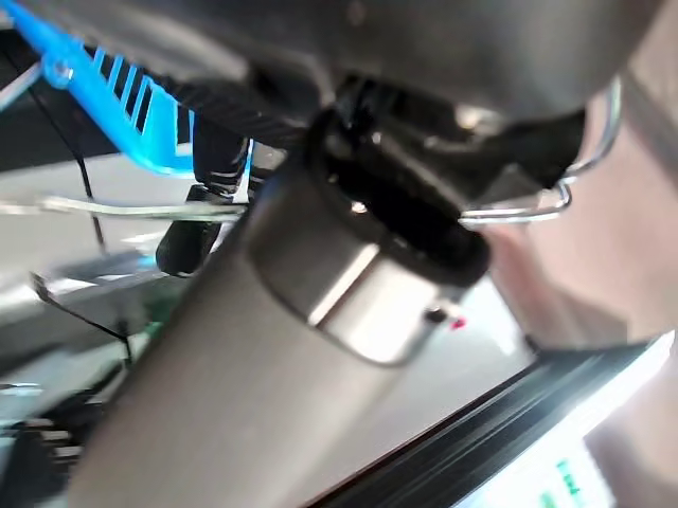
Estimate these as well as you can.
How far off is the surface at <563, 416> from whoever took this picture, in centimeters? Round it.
Depth: 40 centimeters.

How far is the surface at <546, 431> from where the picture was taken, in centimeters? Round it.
38 centimeters from the camera.

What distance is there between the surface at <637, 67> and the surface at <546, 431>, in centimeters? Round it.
It's about 67 centimeters.

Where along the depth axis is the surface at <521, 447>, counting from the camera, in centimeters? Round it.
About 37 centimeters from the camera.

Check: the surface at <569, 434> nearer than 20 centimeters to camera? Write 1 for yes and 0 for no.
0

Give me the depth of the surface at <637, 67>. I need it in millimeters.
About 565 millimeters from the camera.

